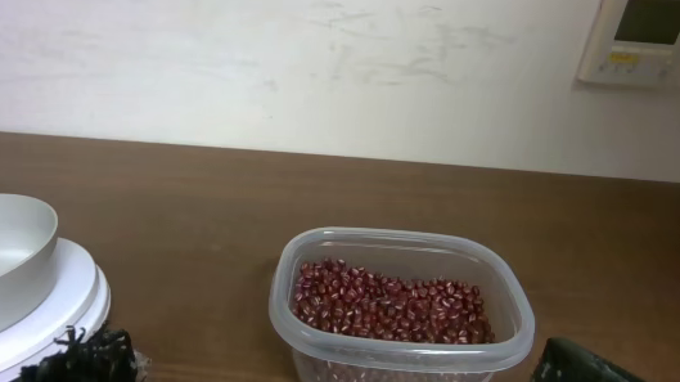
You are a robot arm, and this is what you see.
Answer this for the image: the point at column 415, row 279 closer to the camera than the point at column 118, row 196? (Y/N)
Y
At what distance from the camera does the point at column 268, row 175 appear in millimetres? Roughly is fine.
555 millimetres
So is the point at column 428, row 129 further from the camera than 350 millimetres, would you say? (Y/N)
Y
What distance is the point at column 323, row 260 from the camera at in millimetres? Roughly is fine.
310 millimetres
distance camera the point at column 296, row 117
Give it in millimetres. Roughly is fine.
603 millimetres
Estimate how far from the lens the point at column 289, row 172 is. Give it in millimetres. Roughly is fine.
568 millimetres
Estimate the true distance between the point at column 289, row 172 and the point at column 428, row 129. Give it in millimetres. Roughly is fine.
212 millimetres
